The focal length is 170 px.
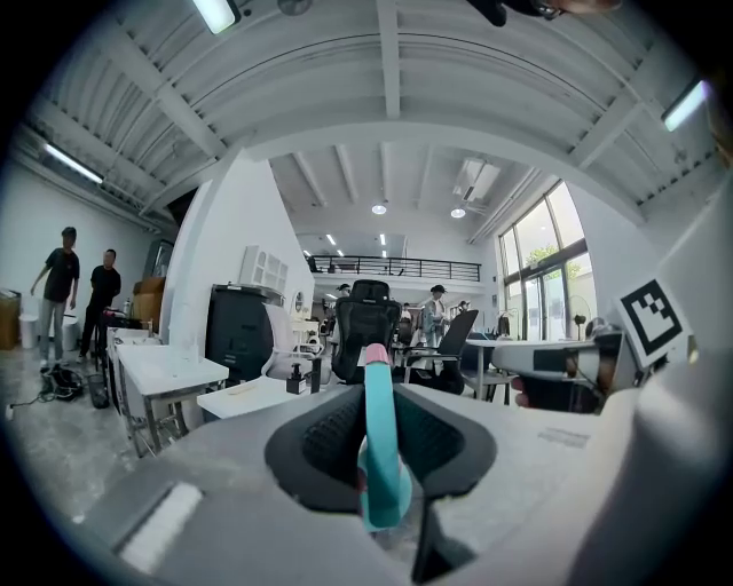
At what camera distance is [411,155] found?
4012 mm

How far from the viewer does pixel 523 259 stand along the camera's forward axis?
149.91 inches

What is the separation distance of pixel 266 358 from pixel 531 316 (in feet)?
18.18

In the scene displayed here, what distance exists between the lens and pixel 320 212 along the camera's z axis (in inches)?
250.06

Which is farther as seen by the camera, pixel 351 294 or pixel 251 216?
pixel 251 216

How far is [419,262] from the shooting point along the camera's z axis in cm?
597.5

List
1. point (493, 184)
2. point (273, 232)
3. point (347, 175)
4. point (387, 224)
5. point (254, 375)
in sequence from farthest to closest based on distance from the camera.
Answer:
1. point (387, 224)
2. point (347, 175)
3. point (493, 184)
4. point (273, 232)
5. point (254, 375)

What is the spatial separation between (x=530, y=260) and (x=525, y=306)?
124.9 centimetres

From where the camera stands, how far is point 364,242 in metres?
6.61

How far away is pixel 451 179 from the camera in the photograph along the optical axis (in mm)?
4426

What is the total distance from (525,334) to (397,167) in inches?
239.51

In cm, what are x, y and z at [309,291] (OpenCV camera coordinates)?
(-177.3, -14.6, 481.9)

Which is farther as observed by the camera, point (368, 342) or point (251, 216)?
point (251, 216)

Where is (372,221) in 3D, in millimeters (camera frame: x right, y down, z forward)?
(60, -2845, 6226)

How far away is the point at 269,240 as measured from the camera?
298.9 centimetres

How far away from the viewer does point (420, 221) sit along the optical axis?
6.03 meters

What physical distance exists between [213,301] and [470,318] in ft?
6.62

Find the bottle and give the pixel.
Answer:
(384, 449)
